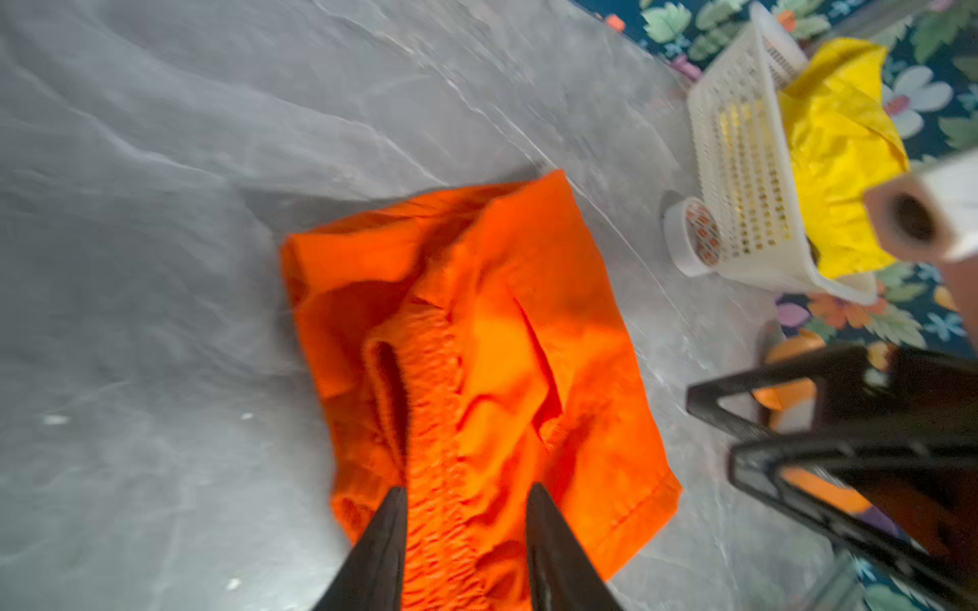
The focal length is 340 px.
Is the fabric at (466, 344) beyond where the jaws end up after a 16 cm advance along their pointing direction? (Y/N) N.
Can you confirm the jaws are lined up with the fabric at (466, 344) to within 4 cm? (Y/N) Y.
